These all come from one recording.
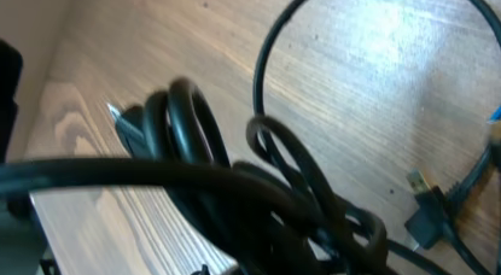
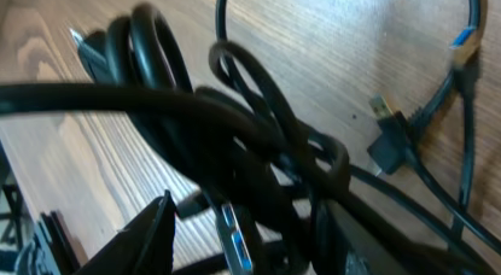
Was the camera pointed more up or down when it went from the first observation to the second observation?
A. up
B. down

B. down

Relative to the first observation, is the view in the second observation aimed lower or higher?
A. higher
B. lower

B. lower

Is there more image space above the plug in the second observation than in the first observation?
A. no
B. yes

A. no

